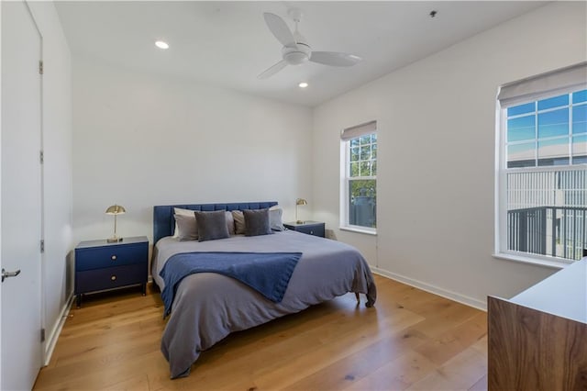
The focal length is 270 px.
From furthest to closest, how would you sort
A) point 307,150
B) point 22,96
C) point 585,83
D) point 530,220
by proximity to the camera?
point 307,150
point 530,220
point 585,83
point 22,96

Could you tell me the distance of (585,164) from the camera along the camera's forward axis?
2.26 m

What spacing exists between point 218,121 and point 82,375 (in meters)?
3.35

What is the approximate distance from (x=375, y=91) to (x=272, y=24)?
232 cm

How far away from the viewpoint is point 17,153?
151 centimetres

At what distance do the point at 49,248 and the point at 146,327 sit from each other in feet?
3.40

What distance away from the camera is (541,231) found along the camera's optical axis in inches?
101

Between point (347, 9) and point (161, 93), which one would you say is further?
point (161, 93)

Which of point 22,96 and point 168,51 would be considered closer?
point 22,96

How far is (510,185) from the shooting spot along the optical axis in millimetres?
2713

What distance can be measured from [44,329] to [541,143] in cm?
444

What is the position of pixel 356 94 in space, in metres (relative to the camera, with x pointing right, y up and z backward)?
(0.99, 1.59, -4.23)

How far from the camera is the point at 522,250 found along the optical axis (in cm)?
266

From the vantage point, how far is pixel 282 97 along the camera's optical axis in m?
4.63

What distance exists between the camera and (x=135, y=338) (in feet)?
7.50

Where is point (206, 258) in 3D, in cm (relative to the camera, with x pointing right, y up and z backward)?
(-78, -57, -243)

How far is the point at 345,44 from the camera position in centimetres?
294

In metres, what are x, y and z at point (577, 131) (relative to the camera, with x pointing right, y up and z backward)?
(2.47, 0.55, -2.34)

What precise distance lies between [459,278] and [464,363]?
1.26 meters

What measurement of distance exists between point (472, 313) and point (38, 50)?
14.1 feet

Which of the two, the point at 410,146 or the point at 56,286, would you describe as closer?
the point at 56,286

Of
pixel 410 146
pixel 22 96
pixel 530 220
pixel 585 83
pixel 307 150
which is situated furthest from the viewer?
pixel 307 150

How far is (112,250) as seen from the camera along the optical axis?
3016mm
